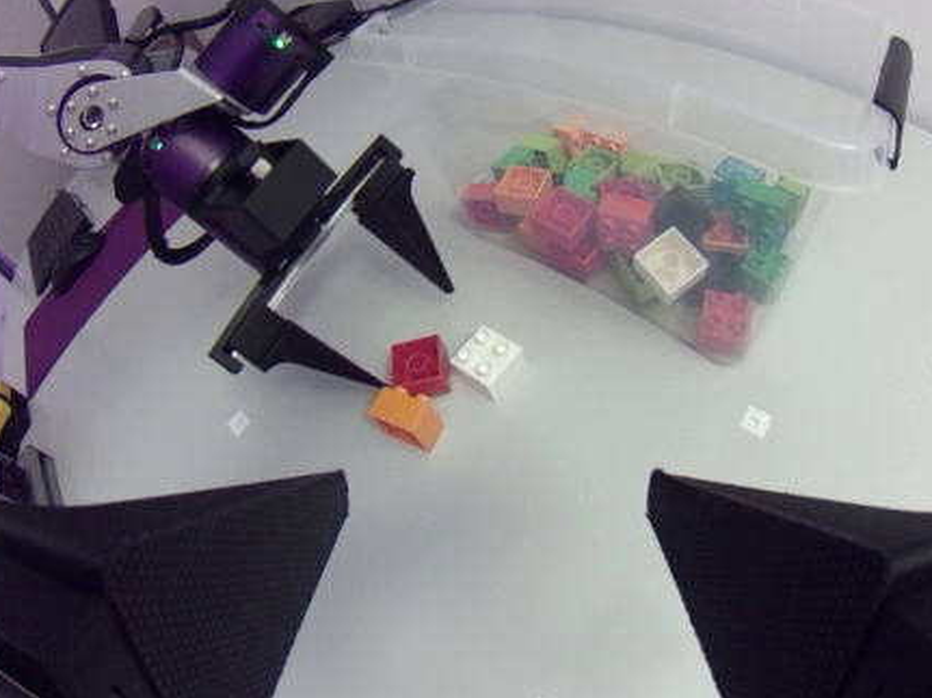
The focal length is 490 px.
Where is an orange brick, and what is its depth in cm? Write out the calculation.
Position in the image: (405, 415)
Edges: (372, 401), (439, 429)
Size in pixels = √((439 - 372)² + (429 - 401)²) = 73 px
True size ≈ 4.2 cm
Depth = focal length · true size / size in pixels = 490 · 4.2 / 73 = 28.2 cm
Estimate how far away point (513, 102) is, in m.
0.21
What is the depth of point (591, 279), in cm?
31.1
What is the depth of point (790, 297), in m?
0.29
